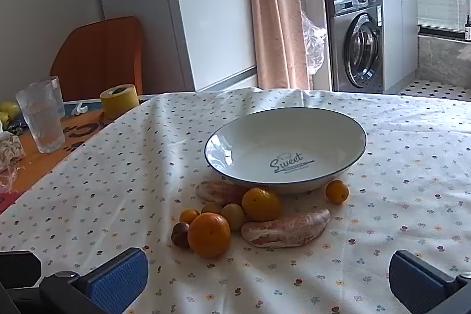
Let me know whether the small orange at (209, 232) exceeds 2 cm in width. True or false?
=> True
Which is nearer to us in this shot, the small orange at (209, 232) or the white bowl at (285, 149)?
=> The small orange
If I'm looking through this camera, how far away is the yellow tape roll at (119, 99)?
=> ~72.7 cm
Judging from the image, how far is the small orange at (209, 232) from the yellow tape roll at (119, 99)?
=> ~49.2 cm
